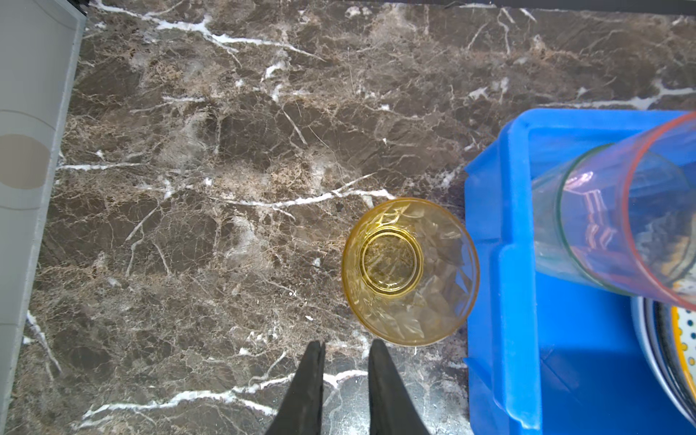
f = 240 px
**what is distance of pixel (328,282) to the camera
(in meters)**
0.238m

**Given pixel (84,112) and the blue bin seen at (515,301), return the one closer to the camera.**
the blue bin seen at (515,301)

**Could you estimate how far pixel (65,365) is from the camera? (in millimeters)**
240mm

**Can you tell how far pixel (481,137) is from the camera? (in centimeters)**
24.7cm

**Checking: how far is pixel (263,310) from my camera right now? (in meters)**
0.238m

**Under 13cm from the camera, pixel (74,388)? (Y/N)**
N

